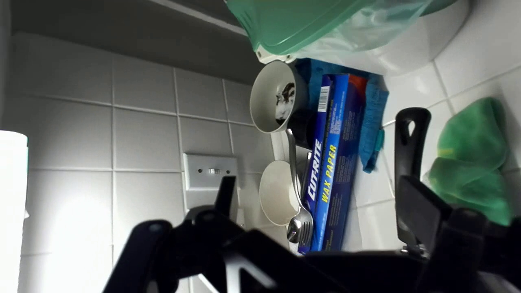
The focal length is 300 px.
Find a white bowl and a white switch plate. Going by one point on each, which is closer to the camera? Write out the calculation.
White bowl: at (277, 75), depth ≈ 63.7 cm
White switch plate: at (206, 168), depth ≈ 56.1 cm
Compare the depths: 56.1 < 63.7
Closer: white switch plate
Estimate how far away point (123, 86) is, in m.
0.520
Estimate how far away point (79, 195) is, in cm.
42.6
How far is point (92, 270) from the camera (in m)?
0.408
